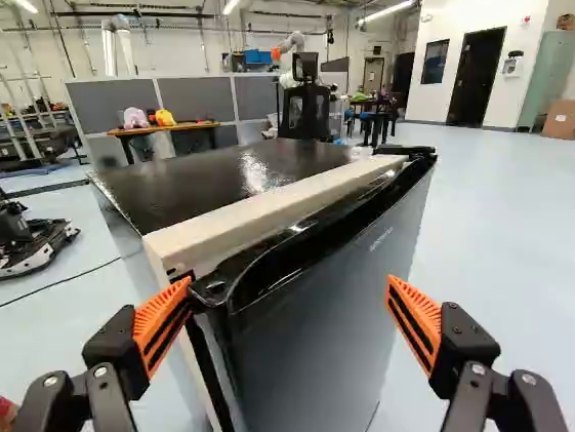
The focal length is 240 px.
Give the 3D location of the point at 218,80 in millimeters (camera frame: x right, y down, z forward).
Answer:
(-777, -1526, 2842)

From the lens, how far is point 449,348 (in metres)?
0.109

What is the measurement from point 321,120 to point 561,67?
605.4 centimetres

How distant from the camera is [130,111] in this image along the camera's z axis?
227.1 centimetres

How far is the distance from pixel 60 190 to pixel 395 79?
832.6cm

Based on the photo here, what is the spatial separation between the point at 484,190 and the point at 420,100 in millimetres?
5502

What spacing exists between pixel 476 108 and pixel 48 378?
770.8cm

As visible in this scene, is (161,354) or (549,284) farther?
(549,284)

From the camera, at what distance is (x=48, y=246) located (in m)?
1.588

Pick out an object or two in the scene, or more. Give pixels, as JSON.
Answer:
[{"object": "fridge door", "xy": [334, 322]}]

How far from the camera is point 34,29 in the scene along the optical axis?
402.4 cm

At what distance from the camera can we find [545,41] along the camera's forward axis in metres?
4.565

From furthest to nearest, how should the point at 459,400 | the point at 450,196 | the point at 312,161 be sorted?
1. the point at 450,196
2. the point at 312,161
3. the point at 459,400

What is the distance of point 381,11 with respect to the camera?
6.649m

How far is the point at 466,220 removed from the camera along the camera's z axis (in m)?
1.901

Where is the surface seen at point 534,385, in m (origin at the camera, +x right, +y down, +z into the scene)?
(0.100, 0.068, 0.092)

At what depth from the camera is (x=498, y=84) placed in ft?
17.386

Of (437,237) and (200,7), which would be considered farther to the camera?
(200,7)
